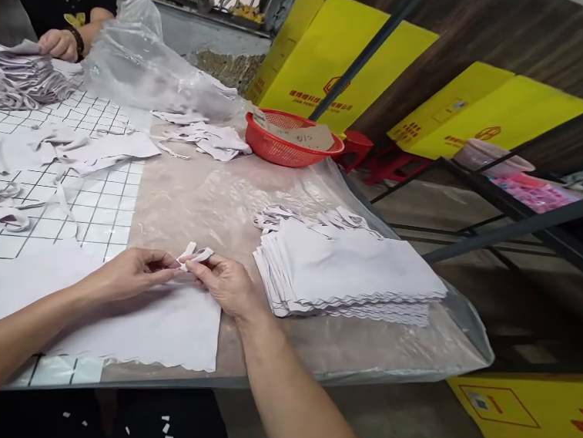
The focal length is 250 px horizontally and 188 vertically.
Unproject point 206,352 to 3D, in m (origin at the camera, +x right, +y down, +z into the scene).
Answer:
(-0.100, 0.219, 0.284)

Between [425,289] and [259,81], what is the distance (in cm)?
177.5

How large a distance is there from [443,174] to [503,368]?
129.4 cm

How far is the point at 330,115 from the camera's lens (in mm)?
1800

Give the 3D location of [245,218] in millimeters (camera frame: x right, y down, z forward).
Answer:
(-94, -2, 506)

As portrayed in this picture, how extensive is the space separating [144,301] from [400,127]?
106.55 inches

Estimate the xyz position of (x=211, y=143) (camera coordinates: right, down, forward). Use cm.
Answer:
(-20.8, -27.3, 63.7)

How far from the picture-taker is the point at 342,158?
2544 millimetres

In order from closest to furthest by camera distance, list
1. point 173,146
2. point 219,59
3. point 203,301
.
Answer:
point 203,301, point 173,146, point 219,59

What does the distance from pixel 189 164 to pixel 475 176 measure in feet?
5.003

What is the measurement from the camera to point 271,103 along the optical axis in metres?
1.564

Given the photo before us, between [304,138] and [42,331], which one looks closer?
[42,331]

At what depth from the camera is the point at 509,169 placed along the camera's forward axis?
5.591 ft

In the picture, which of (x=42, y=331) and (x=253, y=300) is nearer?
(x=42, y=331)

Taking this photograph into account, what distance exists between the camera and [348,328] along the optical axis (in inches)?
17.78

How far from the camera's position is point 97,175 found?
38.7 centimetres

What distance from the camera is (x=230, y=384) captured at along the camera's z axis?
0.944 ft

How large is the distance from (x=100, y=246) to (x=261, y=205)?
359mm

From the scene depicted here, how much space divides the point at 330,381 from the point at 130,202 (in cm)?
47.1

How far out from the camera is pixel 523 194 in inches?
61.07

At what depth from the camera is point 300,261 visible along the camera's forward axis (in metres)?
0.408

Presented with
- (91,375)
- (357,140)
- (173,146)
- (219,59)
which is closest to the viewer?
(91,375)

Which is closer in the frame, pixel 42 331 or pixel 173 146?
pixel 42 331
